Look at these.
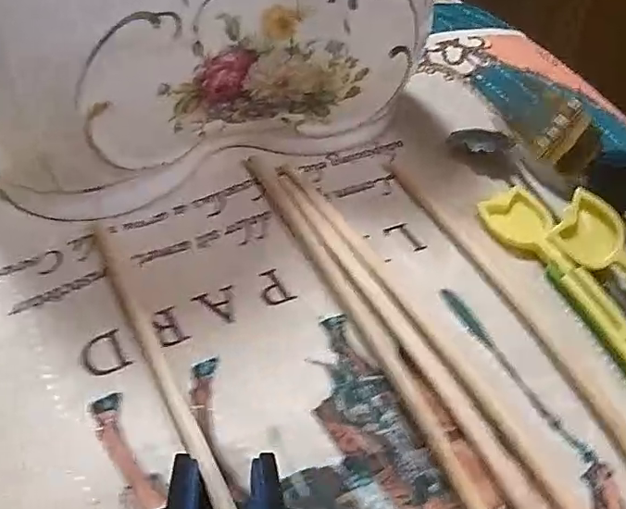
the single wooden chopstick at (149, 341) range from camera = 14.5 cm.
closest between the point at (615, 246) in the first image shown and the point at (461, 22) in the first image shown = The point at (615, 246) in the first image shown.
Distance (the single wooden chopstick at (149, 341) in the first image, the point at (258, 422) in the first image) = 3.7 cm.
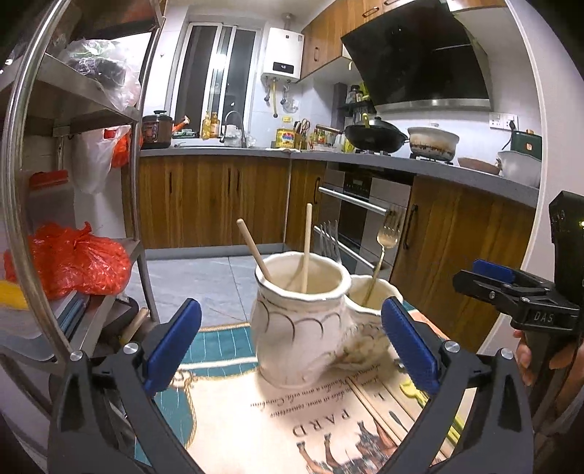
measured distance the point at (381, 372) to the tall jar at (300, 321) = 16.2 cm.
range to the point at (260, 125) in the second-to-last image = 19.3 cm.
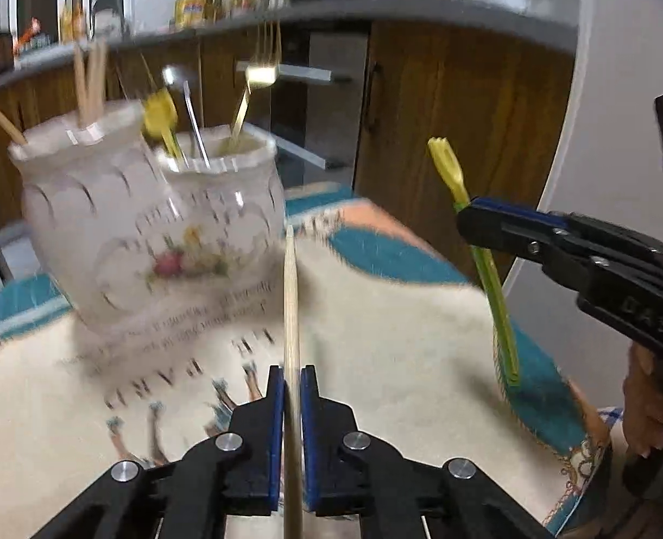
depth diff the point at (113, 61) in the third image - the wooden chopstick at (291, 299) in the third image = 81.4 cm.
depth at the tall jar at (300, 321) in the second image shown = 16.6 cm.
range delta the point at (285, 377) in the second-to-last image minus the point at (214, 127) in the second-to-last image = -156.5 cm.
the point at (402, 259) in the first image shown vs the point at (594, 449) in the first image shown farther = The point at (402, 259) in the first image shown.
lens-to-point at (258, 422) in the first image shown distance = 13.3 cm.
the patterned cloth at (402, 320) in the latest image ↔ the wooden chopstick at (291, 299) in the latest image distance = 10.2 cm.
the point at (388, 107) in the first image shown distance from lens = 20.7 cm.
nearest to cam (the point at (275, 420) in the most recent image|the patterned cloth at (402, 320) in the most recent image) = The point at (275, 420) in the most recent image.
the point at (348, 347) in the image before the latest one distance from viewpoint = 20.1 cm.
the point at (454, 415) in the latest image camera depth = 17.1 cm.
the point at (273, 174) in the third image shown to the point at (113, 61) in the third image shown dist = 140.5 cm.
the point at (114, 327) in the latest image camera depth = 18.5 cm.
